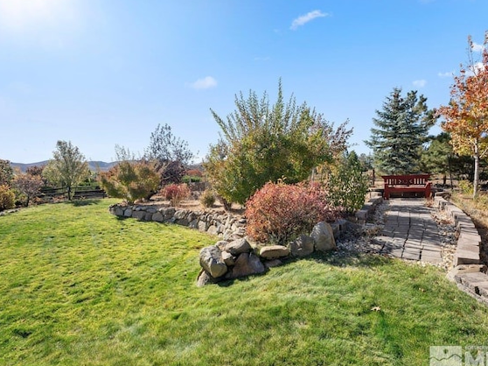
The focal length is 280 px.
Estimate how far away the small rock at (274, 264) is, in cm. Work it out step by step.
Opposite edges: (265, 265), (282, 261)
Real size: about 29.8 cm
Apparent size = sqrt((282 - 265)^2 + (265 - 261)^2) = 17 px
Distance = focal length * real size / apparent size = 280 * 29.8 / 17 = 490.8 cm
